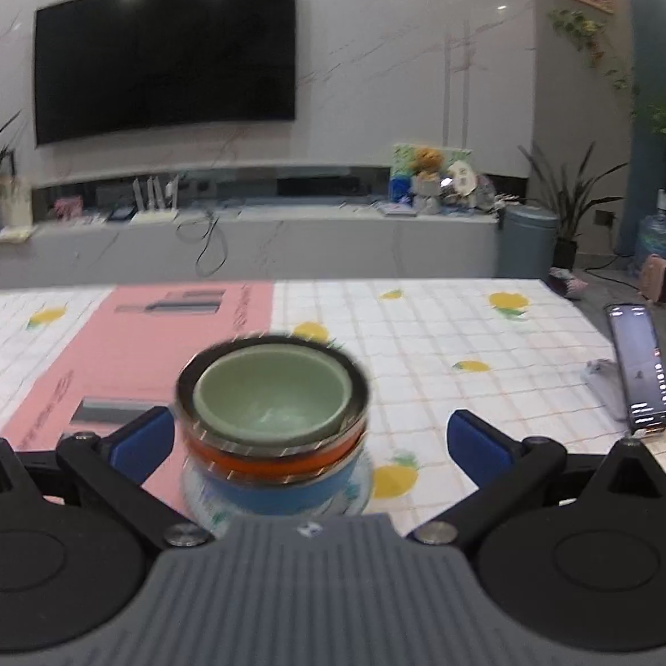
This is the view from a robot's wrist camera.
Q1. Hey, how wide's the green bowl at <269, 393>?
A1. 10.1 cm

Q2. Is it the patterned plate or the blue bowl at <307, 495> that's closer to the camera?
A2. The blue bowl

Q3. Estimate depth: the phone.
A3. 37.3 cm

